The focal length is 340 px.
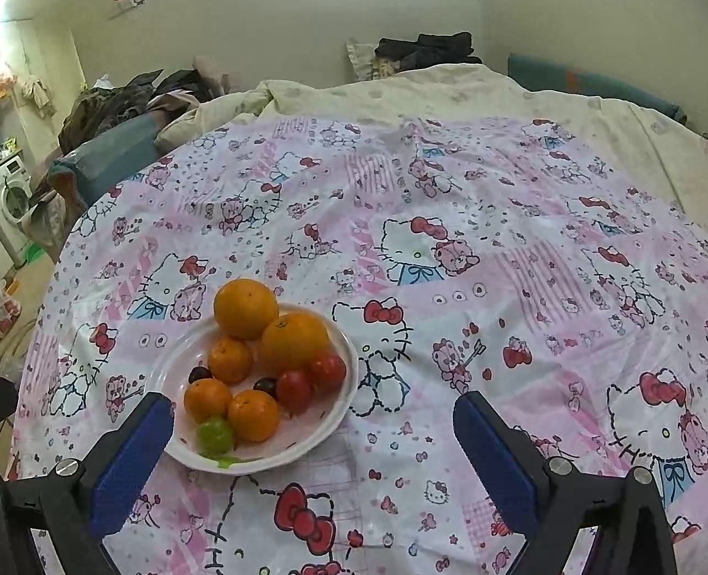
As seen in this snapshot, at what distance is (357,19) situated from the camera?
126.4 cm

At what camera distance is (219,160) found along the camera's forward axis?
0.667m

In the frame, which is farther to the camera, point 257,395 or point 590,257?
point 590,257

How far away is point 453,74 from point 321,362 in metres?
1.277

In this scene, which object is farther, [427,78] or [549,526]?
[427,78]

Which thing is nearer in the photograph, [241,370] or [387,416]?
[387,416]

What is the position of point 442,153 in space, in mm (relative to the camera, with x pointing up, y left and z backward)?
(256, -175, -605)

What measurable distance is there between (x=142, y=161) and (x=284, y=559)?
0.828m

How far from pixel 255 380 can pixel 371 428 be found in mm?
120

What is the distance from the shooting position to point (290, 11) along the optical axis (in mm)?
1188

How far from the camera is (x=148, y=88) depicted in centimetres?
76.0

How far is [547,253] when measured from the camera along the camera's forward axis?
0.351m

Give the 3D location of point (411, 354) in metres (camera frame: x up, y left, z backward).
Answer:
(-0.059, -0.052, -0.297)

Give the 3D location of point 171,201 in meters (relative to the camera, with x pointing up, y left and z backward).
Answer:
(0.164, 0.333, -0.553)

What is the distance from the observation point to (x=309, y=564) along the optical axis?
0.560 ft

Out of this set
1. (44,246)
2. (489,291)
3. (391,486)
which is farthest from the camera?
(44,246)

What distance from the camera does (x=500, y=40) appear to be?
1246 millimetres

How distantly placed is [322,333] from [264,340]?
0.052 metres

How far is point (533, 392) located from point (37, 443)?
48.6 cm

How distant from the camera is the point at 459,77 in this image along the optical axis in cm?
108.6

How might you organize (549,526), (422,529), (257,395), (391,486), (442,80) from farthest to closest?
(442,80) > (257,395) > (391,486) > (422,529) > (549,526)

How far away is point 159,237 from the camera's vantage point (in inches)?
18.29

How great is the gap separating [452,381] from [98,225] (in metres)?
0.576
